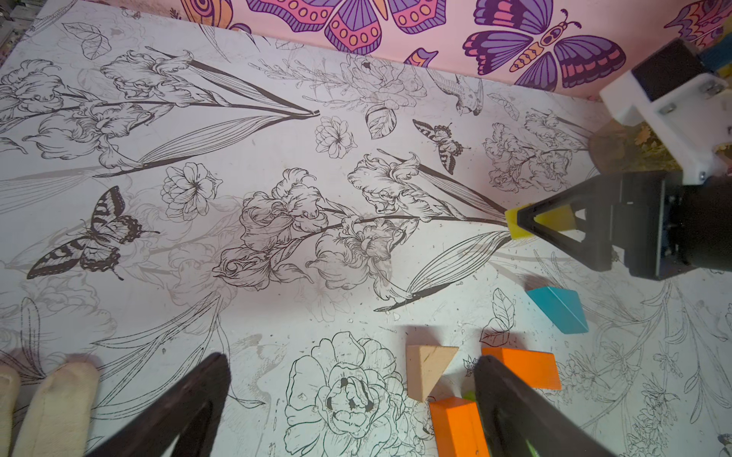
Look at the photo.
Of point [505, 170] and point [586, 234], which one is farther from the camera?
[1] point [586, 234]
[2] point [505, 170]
2
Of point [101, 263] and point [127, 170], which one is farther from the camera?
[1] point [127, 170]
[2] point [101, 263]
1
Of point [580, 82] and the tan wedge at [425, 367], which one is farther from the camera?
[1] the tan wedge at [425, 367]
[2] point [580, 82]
2
